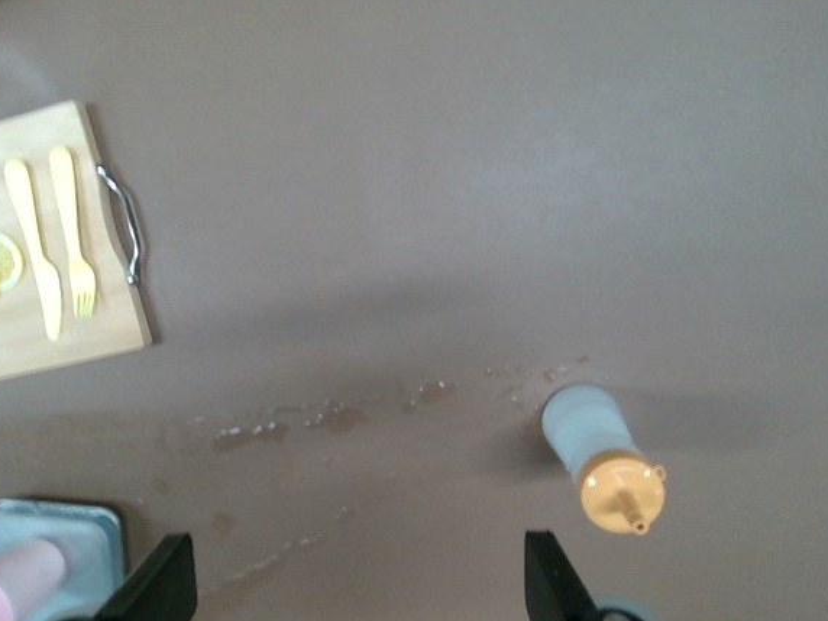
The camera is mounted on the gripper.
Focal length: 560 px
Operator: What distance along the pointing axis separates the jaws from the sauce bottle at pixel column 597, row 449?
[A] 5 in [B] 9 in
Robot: [B]
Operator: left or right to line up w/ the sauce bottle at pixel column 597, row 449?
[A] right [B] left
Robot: [A]
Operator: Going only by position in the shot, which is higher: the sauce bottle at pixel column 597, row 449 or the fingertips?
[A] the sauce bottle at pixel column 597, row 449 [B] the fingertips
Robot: [A]
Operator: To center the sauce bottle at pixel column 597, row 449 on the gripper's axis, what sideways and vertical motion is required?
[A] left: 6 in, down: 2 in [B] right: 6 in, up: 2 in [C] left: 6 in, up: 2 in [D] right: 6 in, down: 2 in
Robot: [D]
